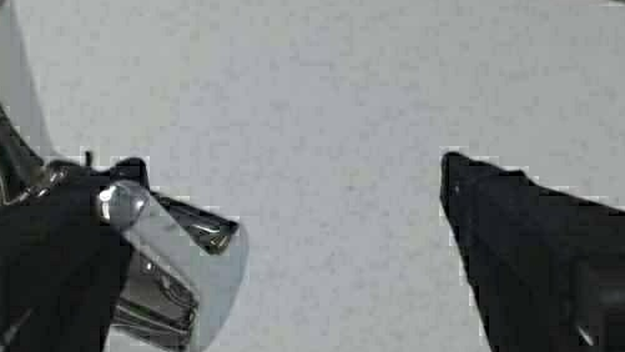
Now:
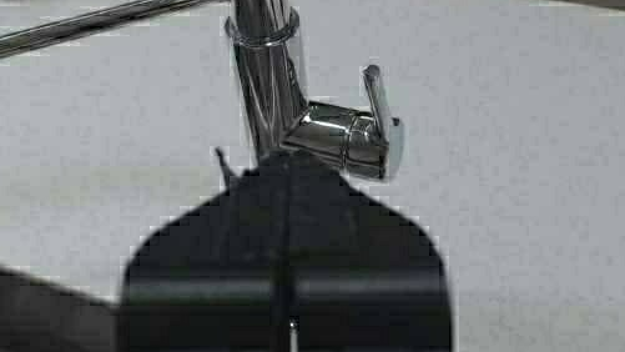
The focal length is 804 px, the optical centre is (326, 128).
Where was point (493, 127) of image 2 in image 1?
[417, 152]
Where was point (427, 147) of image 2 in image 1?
[317, 175]
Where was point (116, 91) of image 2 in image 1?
out of view
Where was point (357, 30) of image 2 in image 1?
out of view
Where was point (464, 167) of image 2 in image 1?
[369, 213]
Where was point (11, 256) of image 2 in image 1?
out of view
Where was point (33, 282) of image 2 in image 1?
out of view
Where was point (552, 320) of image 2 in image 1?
out of view
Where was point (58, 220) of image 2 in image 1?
out of view
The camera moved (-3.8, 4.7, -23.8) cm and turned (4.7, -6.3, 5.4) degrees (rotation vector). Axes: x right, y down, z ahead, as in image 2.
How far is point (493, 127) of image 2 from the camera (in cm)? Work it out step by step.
Match in image 1: (417, 152)
Lens distortion: small
Without the rotation = (417, 152) rotated by (-4.7, 6.3, -5.4) degrees = (514, 206)
Shift in y = 206 - 127 = 79 px
Pixels from centre = 206 - 128 = 78 px
Depth = (focal length × move down - pixels from centre × move ahead) / shift = (804 × 4.7 - 78 × (-23.8)) / 79 = (3778.8 - (-1856.4)) / 79 = 5635.2 / 79 = 71.3 cm
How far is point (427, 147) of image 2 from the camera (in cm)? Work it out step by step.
Match in image 1: (317, 175)
Lens distortion: small
Without the rotation = (317, 175) rotated by (-4.7, 6.3, -5.4) degrees = (414, 238)
Shift in y = 238 - 147 = 91 px
Pixels from centre = 238 - 128 = 110 px
Depth = (focal length × move down - pixels from centre × move ahead) / shift = (804 × 4.7 - 110 × (-23.8)) / 91 = (3778.8 - (-2618)) / 91 = 6396.8 / 91 = 70.3 cm
